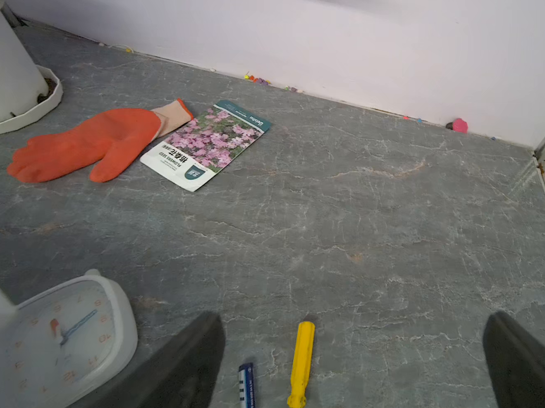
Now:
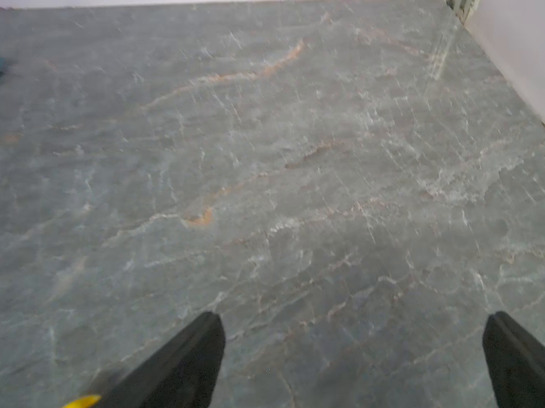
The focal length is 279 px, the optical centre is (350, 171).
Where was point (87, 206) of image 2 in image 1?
[304, 227]
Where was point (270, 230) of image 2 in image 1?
[388, 279]
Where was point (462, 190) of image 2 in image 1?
[503, 304]
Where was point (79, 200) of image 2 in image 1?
[301, 222]
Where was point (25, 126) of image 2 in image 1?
[277, 168]
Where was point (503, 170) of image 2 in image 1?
[534, 303]
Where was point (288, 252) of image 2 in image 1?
[396, 295]
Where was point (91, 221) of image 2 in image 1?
[306, 236]
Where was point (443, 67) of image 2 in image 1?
[515, 211]
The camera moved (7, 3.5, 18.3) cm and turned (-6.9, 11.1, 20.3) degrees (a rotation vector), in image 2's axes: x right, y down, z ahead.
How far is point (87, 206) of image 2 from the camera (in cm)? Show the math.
In image 1: (304, 227)
Lens distortion: small
Corrected for the turn = (304, 227) rotated by (6.9, -11.1, -20.3) degrees = (266, 217)
Disparity in x = 266 - 87 = 179 px
Pixels from centre = 266 - 350 = -84 px
Depth = (focal length × move right - pixels from centre × move ahead) / disparity = (279 × 7 - (-84) × 18.3) / 179 = (1953 - (-1537.2)) / 179 = 3490.2 / 179 = 19.5 cm
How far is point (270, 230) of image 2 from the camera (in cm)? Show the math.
In image 1: (388, 279)
Lens distortion: small, but non-square pixels can throw off triangulation
Depth ≈ 19.5 cm
